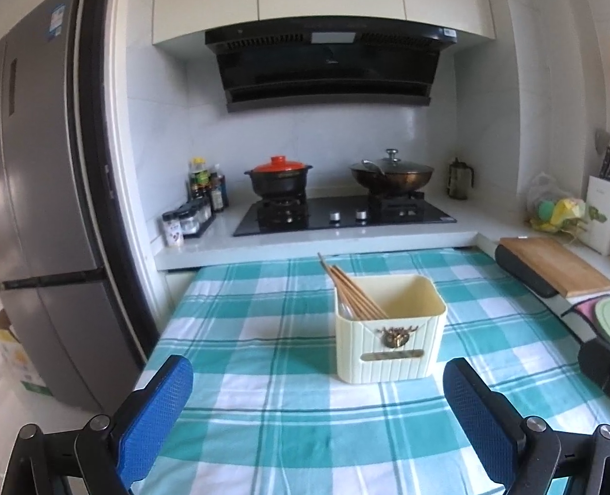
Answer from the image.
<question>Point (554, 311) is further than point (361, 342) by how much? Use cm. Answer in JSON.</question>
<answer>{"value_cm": 9.0}</answer>
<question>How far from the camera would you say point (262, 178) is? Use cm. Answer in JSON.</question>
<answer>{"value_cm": 104.9}</answer>
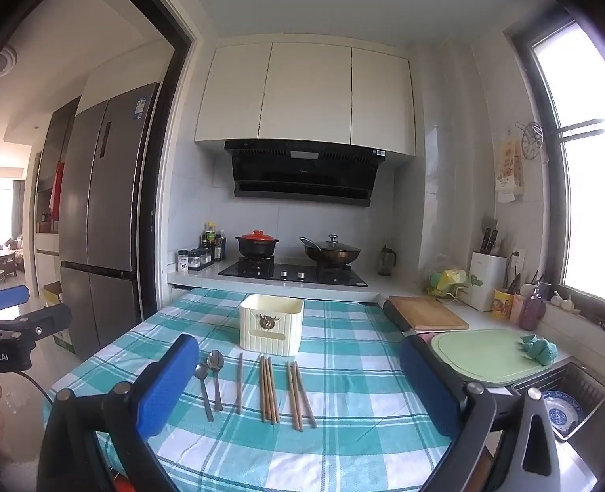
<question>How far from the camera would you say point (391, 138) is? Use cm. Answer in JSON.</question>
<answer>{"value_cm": 122.1}</answer>
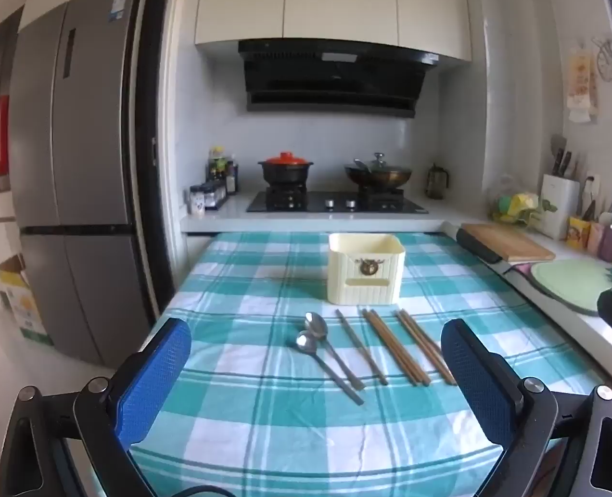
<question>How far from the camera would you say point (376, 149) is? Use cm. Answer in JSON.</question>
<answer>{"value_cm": 156.1}</answer>
